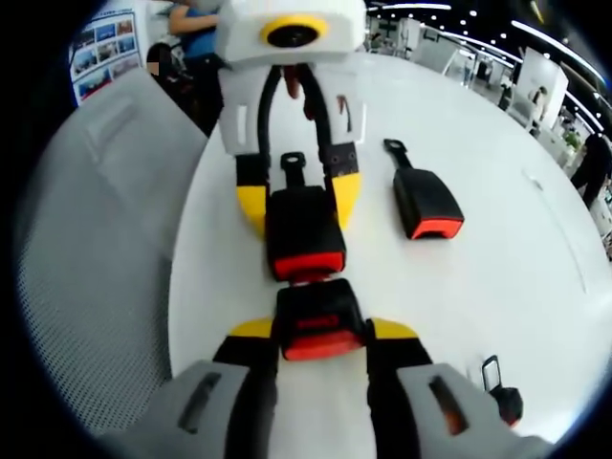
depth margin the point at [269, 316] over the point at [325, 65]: 34 millimeters
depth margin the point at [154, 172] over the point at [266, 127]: 47 millimeters
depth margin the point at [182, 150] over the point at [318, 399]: 126 millimeters
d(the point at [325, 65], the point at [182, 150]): 233 millimeters
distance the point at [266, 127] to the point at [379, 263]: 131 millimeters
